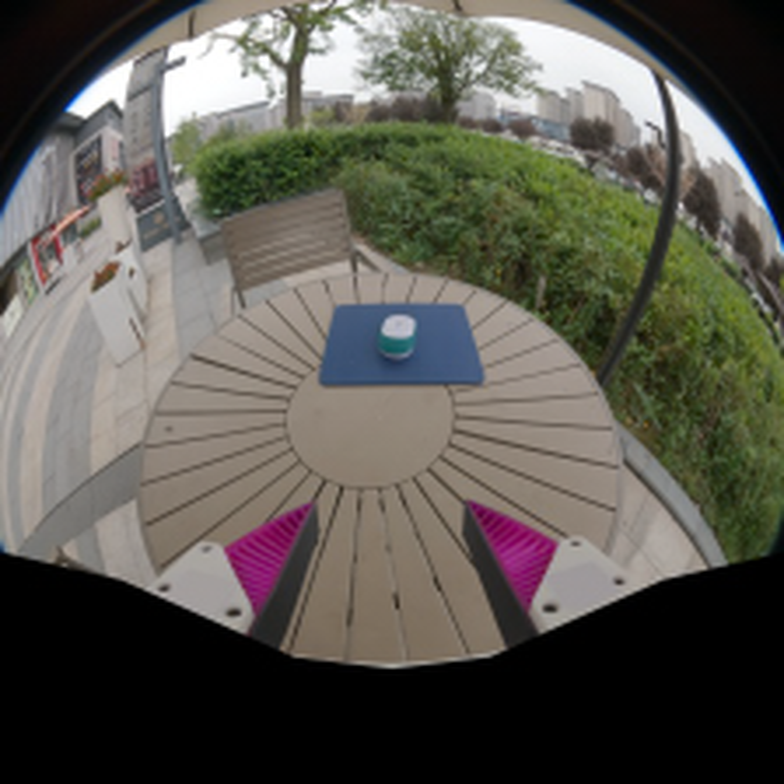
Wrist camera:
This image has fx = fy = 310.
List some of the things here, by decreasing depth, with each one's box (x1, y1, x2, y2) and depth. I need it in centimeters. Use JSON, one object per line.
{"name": "brown wooden chair", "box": [220, 189, 374, 308], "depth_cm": 92.9}
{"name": "blue mat", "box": [318, 304, 483, 385], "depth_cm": 50.0}
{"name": "teal and white container", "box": [378, 315, 416, 360], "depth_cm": 47.3}

